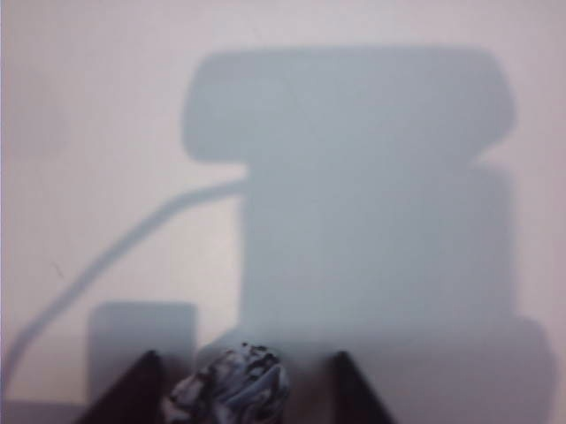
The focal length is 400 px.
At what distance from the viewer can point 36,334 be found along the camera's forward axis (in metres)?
0.113

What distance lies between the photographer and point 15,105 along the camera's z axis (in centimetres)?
11.1

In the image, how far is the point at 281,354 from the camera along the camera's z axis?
10.8cm

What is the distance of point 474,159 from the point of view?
10.2 cm

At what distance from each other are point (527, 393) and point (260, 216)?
0.273 ft

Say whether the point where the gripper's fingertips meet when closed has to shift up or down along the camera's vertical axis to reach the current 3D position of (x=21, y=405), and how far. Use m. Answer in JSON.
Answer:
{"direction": "down", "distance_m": 0.019}

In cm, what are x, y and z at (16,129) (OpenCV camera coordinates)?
(-7.5, -2.2, 11.1)

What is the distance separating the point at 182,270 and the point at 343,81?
66 millimetres

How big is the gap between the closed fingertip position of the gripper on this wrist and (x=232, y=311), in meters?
0.018

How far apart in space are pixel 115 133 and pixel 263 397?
77mm

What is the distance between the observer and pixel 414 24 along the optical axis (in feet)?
0.334

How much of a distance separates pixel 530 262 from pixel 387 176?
42mm

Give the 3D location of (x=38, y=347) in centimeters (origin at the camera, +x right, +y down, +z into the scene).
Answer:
(-7.0, 3.9, 11.3)

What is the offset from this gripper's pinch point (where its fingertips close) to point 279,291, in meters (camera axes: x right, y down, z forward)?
(0.007, -0.015, 0.012)

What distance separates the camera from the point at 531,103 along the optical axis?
10.1cm

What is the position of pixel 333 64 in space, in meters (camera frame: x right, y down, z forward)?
(0.012, -0.038, 0.104)

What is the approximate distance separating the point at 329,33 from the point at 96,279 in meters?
0.091

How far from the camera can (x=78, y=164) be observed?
110 mm

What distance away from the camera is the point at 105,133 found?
0.109 metres

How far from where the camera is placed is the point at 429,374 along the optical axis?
106 millimetres

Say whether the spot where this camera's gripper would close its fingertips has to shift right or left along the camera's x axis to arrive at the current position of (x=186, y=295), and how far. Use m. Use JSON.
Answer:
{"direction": "left", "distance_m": 0.019}
